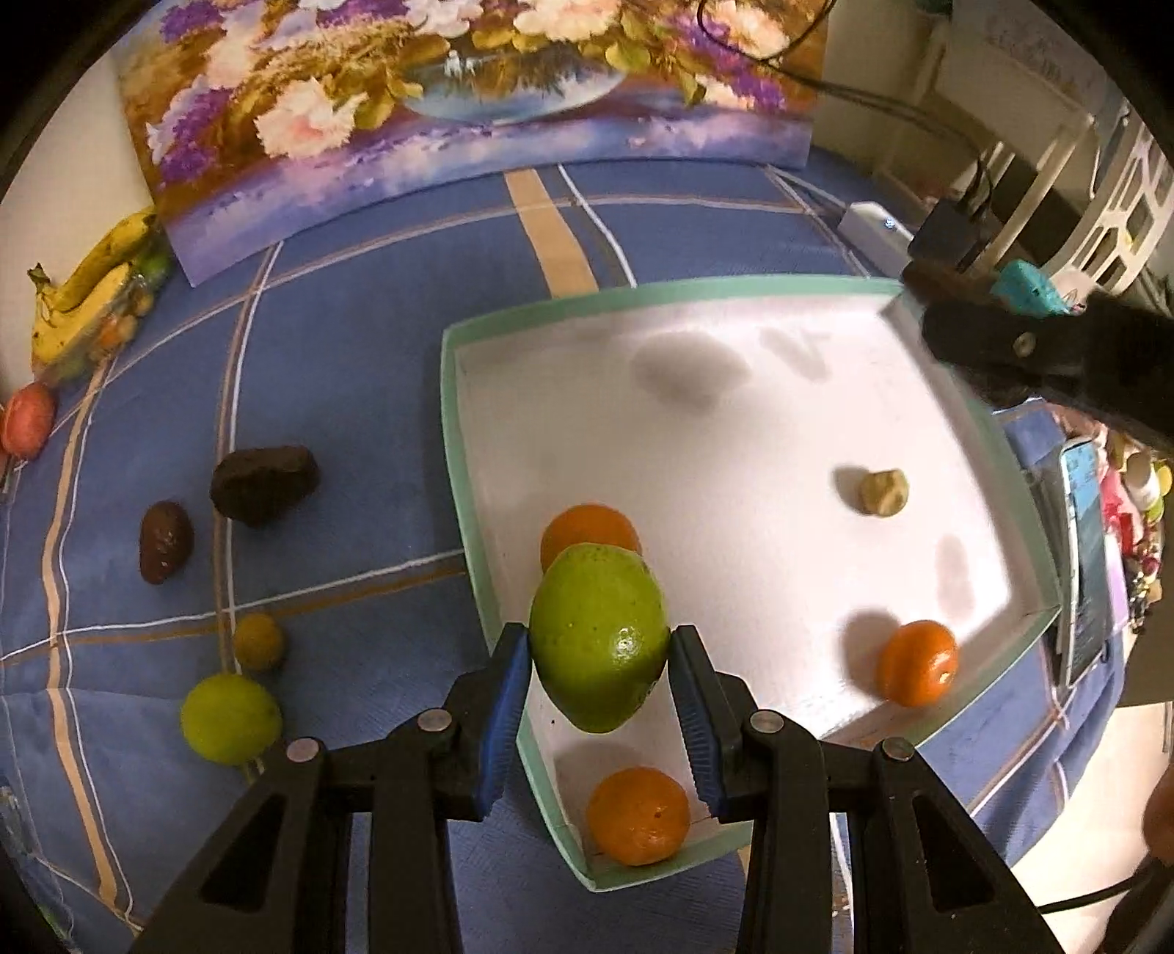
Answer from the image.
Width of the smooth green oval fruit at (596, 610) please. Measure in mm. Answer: Best guess: 34 millimeters.
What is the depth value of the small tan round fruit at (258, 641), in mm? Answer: 140 millimeters from the camera.
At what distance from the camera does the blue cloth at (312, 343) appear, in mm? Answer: About 205 millimeters.
